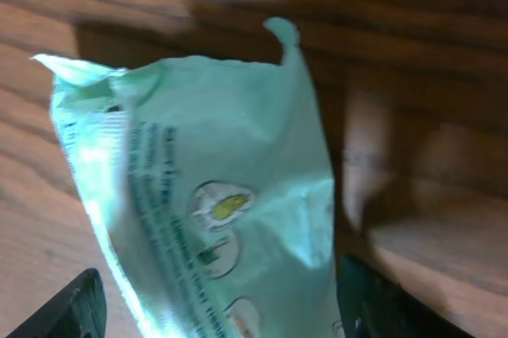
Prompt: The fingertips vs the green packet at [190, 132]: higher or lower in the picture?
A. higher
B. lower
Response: B

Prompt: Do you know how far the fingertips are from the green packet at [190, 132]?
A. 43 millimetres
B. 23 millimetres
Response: A

